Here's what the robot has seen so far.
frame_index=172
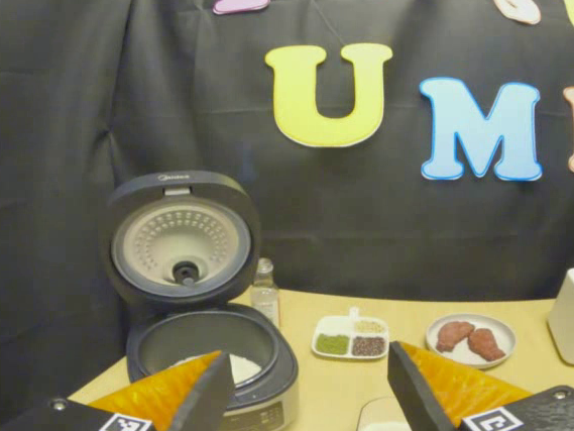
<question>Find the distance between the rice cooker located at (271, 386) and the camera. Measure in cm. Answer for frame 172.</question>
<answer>35.1 centimetres.</answer>
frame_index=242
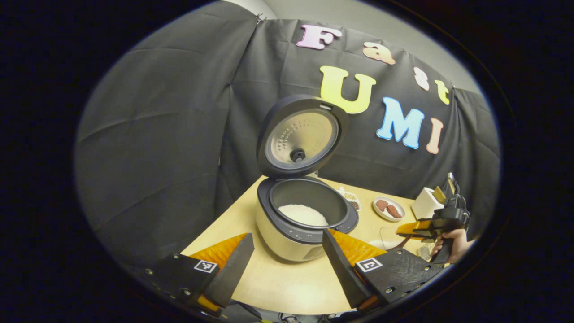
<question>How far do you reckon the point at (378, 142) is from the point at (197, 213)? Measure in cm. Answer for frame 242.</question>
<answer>122.2 centimetres.</answer>
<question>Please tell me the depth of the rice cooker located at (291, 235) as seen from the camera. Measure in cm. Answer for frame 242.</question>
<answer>23.9 centimetres.</answer>
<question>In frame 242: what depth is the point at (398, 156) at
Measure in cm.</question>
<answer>74.7 centimetres.</answer>
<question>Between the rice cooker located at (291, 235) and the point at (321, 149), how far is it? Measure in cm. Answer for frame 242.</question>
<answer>28.6 centimetres.</answer>
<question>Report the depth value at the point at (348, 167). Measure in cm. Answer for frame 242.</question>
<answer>82.4 centimetres.</answer>
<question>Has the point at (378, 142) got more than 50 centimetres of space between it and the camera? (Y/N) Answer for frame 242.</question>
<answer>Y.</answer>
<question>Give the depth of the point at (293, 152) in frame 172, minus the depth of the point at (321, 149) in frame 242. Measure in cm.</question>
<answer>42.5 centimetres.</answer>
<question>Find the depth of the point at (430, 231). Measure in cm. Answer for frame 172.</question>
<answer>81.0 centimetres.</answer>
